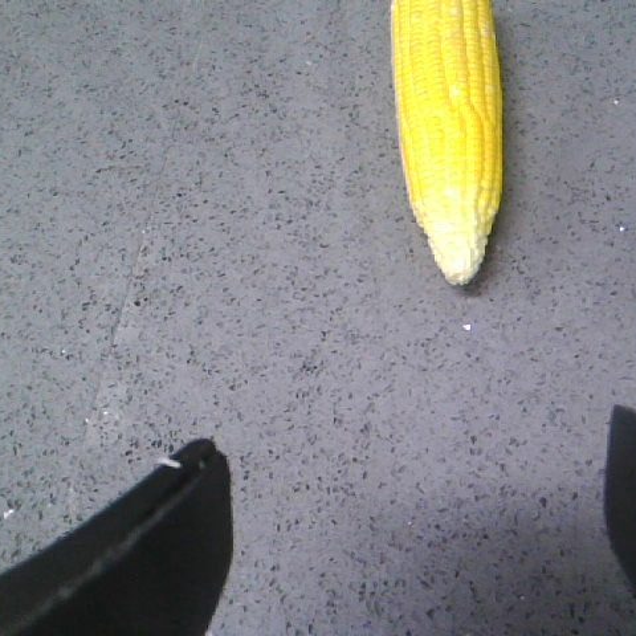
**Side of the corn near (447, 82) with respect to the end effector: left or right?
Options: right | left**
right

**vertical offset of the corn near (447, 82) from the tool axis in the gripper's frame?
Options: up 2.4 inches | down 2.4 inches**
up 2.4 inches

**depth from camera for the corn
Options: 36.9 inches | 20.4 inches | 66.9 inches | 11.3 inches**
11.3 inches

